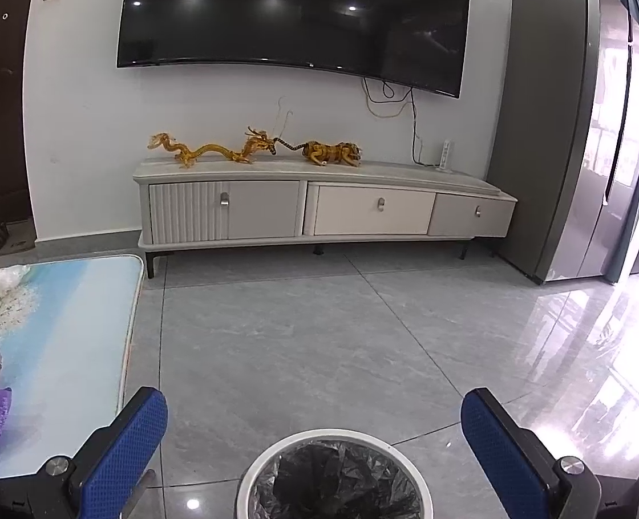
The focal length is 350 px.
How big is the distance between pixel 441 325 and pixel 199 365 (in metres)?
0.828

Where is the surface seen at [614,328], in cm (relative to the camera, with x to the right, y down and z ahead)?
(154.0, 31.1, 132.3)

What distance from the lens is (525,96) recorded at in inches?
61.03

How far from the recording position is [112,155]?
1.257 m

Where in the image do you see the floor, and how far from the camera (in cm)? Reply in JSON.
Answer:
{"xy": [320, 339], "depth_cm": 105.0}

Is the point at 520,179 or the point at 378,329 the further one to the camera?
the point at 520,179

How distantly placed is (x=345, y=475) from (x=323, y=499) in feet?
0.196

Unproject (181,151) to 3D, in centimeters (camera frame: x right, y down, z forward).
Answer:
(-51.8, -42.0, 122.2)

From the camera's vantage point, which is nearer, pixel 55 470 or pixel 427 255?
pixel 55 470

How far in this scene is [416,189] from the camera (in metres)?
1.465

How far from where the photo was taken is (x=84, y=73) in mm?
1051

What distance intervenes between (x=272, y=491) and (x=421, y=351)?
78.1cm

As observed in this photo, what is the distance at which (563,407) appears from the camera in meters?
0.845

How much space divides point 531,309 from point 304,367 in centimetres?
111.0

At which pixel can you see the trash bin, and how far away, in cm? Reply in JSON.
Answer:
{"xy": [335, 513], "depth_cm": 42.0}

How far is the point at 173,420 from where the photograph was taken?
0.707m

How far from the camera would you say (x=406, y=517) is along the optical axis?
1.164ft

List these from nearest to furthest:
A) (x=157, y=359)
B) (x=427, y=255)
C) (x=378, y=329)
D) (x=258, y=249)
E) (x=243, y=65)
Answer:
(x=157, y=359) → (x=378, y=329) → (x=243, y=65) → (x=258, y=249) → (x=427, y=255)

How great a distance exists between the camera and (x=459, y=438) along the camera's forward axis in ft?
2.433
